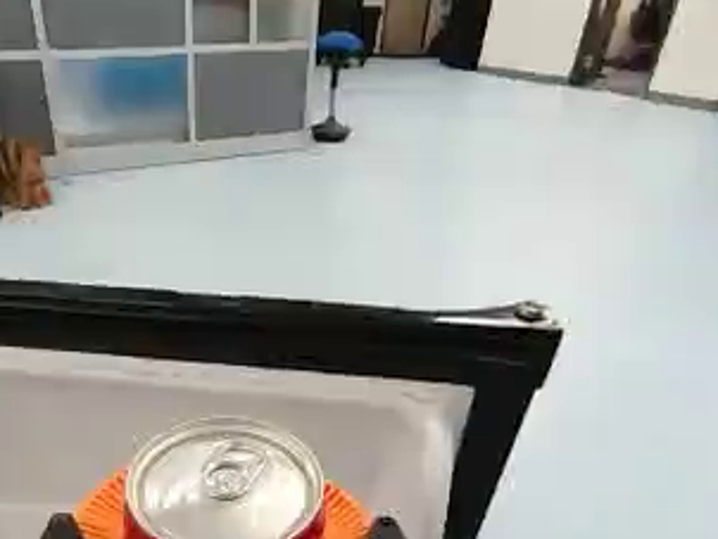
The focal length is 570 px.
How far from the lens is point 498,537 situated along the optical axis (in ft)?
3.98

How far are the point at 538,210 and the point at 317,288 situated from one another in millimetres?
1630

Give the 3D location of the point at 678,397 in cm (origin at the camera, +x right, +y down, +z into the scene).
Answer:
(91.5, 39.1, 183.9)

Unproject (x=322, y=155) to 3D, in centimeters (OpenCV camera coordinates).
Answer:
(-28.1, -76.8, 427.2)

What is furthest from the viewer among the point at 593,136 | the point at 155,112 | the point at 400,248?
the point at 593,136

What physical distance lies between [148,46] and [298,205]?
1358 mm

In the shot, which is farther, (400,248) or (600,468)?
(400,248)

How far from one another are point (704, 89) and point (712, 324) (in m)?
5.27

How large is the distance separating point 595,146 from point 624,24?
3.84 meters

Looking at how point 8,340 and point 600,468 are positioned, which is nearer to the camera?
point 8,340

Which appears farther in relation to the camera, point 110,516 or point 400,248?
point 400,248

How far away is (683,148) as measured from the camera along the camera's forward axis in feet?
16.93

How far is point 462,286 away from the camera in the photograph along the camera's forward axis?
2.44 meters

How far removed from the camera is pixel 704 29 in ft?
22.29

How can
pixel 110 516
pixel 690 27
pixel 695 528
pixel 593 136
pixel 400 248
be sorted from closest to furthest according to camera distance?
pixel 110 516 → pixel 695 528 → pixel 400 248 → pixel 593 136 → pixel 690 27

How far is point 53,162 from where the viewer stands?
3.36 metres

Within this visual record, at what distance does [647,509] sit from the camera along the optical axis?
136.5cm

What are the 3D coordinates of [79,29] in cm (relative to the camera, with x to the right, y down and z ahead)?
(-155.2, -133.0, 325.2)

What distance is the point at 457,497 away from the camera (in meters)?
0.33

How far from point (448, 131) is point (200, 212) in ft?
8.92

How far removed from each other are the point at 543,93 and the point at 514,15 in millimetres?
1549

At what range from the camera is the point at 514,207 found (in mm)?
3460

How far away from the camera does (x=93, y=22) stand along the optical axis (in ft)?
10.80
